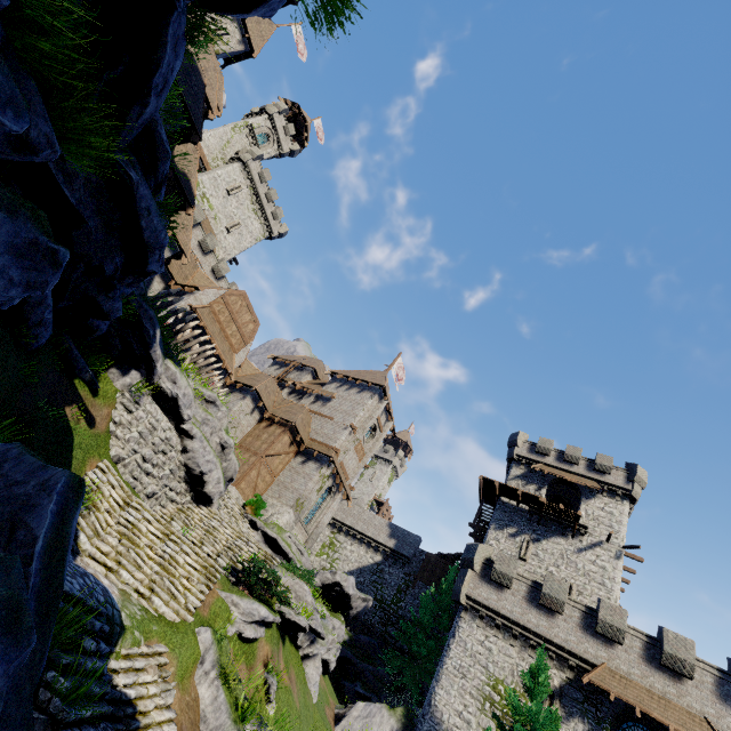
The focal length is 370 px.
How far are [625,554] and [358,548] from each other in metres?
25.3

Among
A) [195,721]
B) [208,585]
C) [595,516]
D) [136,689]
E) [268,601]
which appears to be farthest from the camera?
[595,516]

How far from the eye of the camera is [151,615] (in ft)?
31.3

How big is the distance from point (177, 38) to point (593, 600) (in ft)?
120

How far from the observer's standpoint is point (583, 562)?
28938 mm

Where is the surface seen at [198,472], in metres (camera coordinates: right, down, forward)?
(-7.80, 4.98, 17.05)

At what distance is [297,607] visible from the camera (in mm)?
16234

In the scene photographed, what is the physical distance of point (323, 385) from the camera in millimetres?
39375

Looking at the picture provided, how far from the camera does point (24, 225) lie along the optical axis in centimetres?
451

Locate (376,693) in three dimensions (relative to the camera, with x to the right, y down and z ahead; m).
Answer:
(0.82, 24.96, 27.78)

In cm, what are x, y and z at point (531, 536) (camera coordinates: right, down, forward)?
(1417, 1456, 3117)

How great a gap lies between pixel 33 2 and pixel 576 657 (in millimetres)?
30074

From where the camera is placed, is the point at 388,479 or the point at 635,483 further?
the point at 388,479

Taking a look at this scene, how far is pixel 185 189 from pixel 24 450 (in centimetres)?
1694

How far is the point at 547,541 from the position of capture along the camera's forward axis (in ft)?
100

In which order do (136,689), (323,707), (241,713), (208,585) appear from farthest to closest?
(323,707) → (208,585) → (241,713) → (136,689)

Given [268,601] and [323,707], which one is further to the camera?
[323,707]

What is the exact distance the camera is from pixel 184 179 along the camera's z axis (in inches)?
751

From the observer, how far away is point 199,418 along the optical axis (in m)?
17.1

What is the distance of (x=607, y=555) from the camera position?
95.0ft

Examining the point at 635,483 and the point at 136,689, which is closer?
the point at 136,689

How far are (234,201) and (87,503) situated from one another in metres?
45.5

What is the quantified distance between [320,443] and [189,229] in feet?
63.7
